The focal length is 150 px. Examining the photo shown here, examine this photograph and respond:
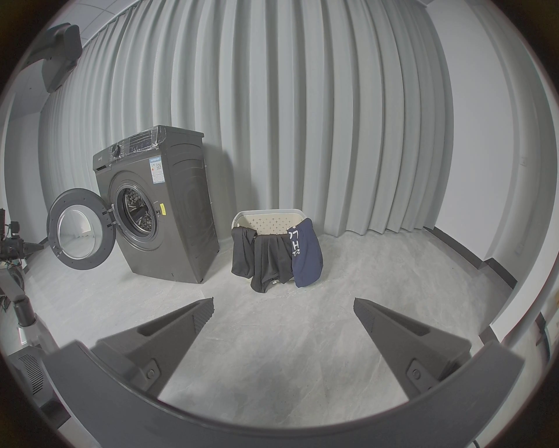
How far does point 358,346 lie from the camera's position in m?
0.473

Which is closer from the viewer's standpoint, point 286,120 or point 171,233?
point 171,233

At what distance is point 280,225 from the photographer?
94.3 cm

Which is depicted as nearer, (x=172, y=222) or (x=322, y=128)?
(x=172, y=222)

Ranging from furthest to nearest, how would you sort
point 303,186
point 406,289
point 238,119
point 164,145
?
point 303,186
point 238,119
point 406,289
point 164,145

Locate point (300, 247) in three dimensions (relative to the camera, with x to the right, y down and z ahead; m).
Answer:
(0.095, 0.106, 0.680)

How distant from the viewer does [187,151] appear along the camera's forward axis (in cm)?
65.7

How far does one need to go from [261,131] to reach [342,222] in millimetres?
951

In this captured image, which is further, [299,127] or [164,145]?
[299,127]

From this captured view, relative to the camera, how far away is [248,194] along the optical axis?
3.750 feet

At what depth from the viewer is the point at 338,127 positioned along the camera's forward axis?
0.937 metres

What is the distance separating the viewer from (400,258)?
964 mm

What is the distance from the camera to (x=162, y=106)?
77.3 centimetres

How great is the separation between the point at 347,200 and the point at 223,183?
38.81 inches

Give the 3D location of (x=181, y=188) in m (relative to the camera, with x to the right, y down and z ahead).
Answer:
(-0.472, -0.172, 0.641)

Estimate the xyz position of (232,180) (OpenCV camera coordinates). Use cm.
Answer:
(-34.4, -31.1, 104.6)

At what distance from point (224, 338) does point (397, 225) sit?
162.5 cm

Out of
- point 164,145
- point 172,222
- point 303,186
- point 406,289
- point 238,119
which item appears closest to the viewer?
point 164,145

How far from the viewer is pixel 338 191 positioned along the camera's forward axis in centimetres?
111.7

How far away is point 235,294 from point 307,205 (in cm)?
81.9

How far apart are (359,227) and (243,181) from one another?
1.043 meters

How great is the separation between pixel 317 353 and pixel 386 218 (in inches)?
48.08

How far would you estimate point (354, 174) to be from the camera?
1.110 metres
